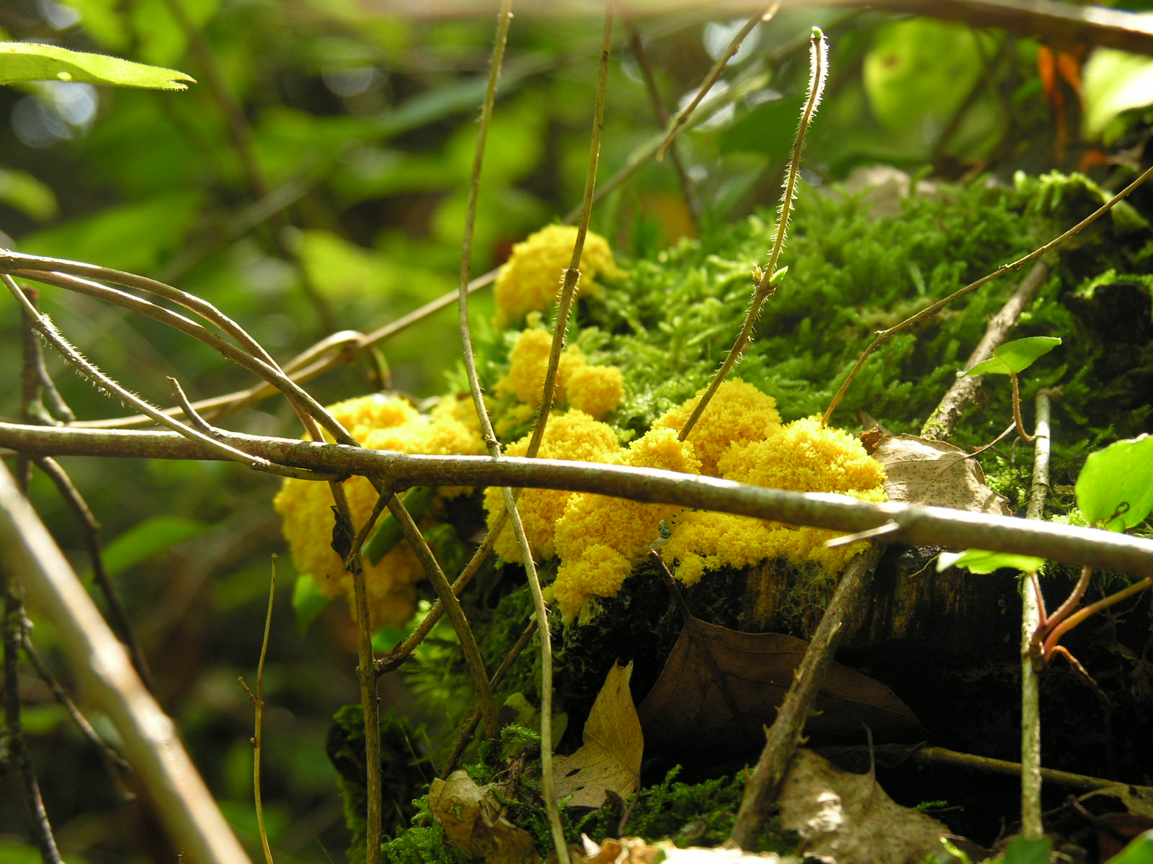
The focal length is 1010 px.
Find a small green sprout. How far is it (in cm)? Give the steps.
Pixel: (1015, 366)
Edges: (1020, 439), (1023, 339)
Apparent size = √((1023 − 1020)² + (439 − 339)²) = 100 px
True size ≈ 1.8 cm
Distance = focal length × true size ÷ apparent size = 1010 × 1.8 ÷ 100 = 18.2 cm
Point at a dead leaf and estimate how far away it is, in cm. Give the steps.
Pixel: (751, 695)
Edges: (651, 690), (908, 706)
Apparent size = √((908 − 651)² + (706 − 690)²) = 257 px
True size ≈ 4.7 cm
Distance = focal length × true size ÷ apparent size = 1010 × 4.7 ÷ 257 = 18.5 cm
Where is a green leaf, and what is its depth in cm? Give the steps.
Pixel: (987, 561)
Edges: (937, 559), (1043, 562)
Apparent size = √((1043 − 937)² + (562 − 559)²) = 106 px
True size ≈ 1.6 cm
Distance = focal length × true size ÷ apparent size = 1010 × 1.6 ÷ 106 = 15.2 cm
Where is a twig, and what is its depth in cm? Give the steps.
Pixel: (1027, 641)
Edges: (1027, 834), (1041, 392)
Apparent size = √((1041 − 1027)² + (834 − 392)²) = 442 px
True size ≈ 7.0 cm
Distance = focal length × true size ÷ apparent size = 1010 × 7.0 ÷ 442 = 16.0 cm
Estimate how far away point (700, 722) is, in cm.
18.6
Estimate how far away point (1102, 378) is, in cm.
23.3
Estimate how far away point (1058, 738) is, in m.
0.188
